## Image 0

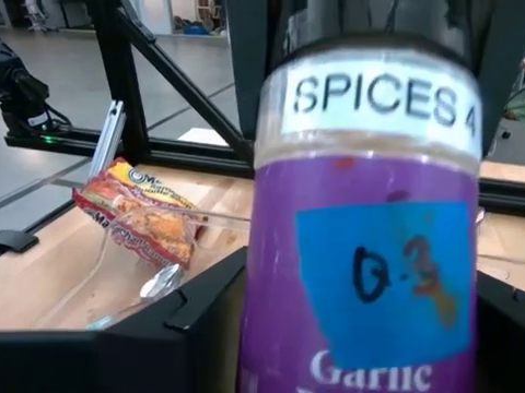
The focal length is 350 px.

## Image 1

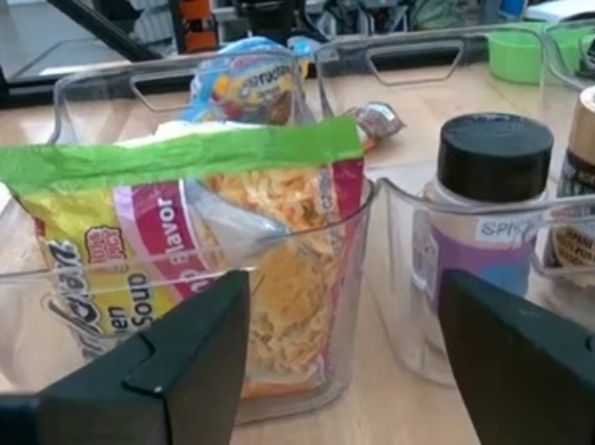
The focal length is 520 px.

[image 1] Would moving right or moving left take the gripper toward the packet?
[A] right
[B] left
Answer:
[B] left
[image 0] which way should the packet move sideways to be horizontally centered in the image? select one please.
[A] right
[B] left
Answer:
[A] right
